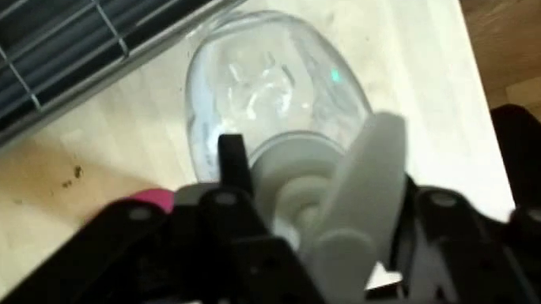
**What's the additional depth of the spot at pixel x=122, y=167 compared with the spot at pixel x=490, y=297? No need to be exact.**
41 cm

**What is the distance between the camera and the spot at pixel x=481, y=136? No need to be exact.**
50 cm

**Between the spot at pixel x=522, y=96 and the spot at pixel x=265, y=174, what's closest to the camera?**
the spot at pixel x=265, y=174

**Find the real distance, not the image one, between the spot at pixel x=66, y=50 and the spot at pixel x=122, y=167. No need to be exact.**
13 cm

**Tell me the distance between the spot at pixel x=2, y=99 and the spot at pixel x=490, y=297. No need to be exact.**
43 cm

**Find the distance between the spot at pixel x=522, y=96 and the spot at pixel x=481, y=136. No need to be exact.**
104 cm

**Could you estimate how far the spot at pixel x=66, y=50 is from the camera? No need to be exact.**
43 cm

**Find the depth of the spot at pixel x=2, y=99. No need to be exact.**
44 cm

